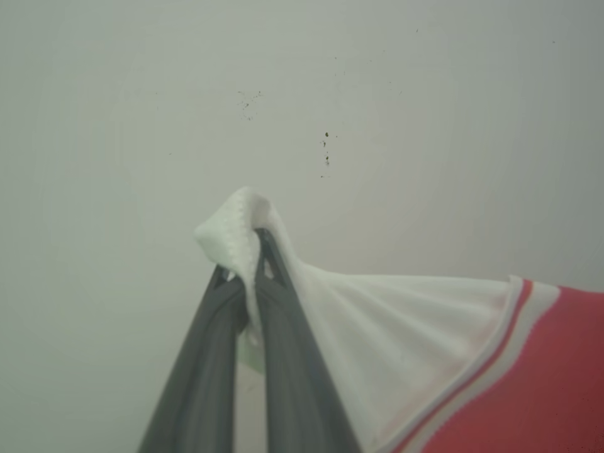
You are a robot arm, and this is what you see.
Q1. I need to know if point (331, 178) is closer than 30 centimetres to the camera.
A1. nope

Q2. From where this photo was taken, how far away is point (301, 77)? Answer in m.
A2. 0.524 metres

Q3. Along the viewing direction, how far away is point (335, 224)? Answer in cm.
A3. 55.0 centimetres

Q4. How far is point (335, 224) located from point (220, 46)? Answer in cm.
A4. 36.5 centimetres

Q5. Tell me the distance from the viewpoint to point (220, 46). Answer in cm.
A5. 50.3 centimetres

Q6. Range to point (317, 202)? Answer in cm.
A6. 53.9 centimetres

